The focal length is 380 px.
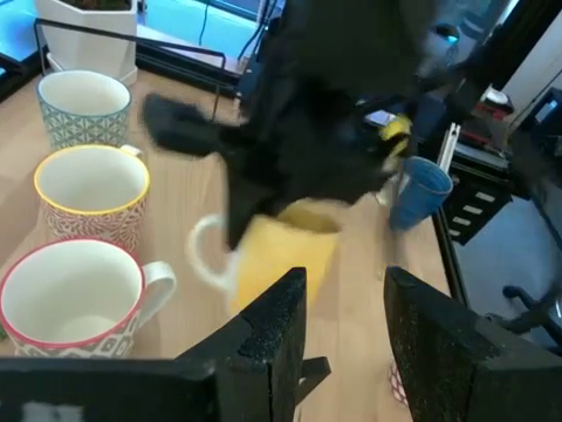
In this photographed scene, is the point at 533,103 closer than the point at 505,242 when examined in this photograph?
No

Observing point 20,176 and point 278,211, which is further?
point 20,176

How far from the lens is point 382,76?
0.181m

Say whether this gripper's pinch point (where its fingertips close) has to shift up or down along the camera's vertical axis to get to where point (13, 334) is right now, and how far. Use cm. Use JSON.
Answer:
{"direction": "down", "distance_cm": 5.3}

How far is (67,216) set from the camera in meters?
0.310

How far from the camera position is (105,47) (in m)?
0.609

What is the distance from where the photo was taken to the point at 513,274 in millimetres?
2007

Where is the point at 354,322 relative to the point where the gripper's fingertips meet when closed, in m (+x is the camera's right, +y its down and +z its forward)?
(0.079, 0.128, 0.386)

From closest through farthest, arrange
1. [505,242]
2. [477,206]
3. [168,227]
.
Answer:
[168,227] < [477,206] < [505,242]

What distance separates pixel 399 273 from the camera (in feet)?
0.320

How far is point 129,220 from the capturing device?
0.337m

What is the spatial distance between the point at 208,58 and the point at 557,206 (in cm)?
304.4

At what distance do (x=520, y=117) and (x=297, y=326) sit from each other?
4052 millimetres

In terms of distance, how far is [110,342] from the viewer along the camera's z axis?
261mm

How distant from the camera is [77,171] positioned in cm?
35.2

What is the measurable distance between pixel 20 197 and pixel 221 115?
1.204ft

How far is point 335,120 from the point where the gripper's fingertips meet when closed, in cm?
15.0

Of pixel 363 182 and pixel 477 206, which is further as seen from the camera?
pixel 477 206

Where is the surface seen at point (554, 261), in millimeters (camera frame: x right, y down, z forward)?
(1709, 318, 2228)

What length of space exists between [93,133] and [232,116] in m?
0.373

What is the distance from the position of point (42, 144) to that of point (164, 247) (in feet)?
0.854

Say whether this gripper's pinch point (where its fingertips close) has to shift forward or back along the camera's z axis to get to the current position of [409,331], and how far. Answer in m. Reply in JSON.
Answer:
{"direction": "back", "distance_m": 0.026}

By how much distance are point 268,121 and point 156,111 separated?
6.7 centimetres

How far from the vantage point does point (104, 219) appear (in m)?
0.318

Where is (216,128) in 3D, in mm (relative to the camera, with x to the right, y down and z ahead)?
(-38, -49, 231)

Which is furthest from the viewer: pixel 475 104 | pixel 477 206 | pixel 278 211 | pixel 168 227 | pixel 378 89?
pixel 477 206

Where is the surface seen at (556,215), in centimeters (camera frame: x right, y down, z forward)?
(207.3, 3.0, 268.2)
